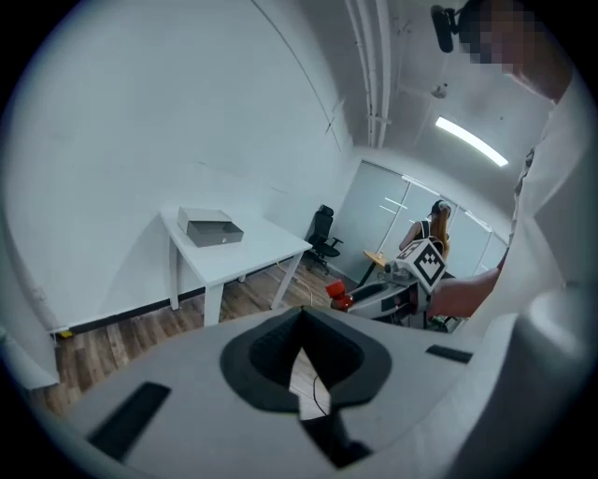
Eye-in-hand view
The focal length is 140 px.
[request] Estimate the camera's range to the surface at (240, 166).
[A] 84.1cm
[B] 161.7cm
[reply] [A]
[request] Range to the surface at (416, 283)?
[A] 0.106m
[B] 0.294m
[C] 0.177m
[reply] [C]
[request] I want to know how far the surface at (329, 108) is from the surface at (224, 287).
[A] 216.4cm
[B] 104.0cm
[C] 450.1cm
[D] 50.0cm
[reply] [A]
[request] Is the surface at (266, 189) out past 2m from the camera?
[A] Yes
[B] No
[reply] [B]
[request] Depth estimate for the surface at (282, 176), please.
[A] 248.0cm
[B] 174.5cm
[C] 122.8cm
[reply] [C]
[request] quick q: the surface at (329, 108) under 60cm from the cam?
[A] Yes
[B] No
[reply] [B]
